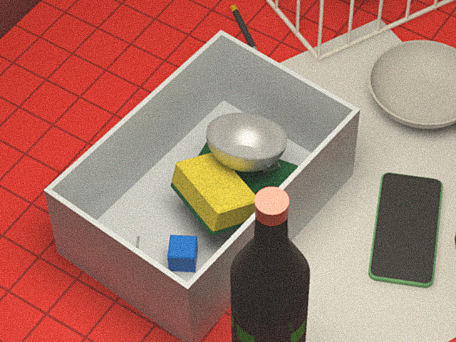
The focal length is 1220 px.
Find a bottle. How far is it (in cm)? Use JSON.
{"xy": [269, 278], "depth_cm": 111.2}
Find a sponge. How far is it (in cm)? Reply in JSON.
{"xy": [213, 193], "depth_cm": 133.6}
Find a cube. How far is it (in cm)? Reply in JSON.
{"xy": [182, 253], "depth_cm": 134.8}
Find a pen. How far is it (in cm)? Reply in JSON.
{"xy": [243, 27], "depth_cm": 159.5}
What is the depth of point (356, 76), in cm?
155.0
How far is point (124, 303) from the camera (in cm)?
135.0
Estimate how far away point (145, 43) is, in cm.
159.1
